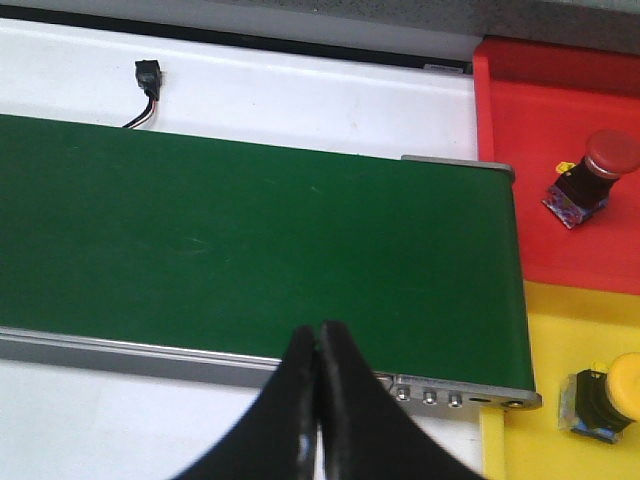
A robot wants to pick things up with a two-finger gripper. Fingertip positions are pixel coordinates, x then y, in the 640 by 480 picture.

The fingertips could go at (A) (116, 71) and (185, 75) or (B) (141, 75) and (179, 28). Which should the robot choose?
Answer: A

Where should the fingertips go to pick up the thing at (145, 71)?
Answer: [[126, 89], [173, 85]]

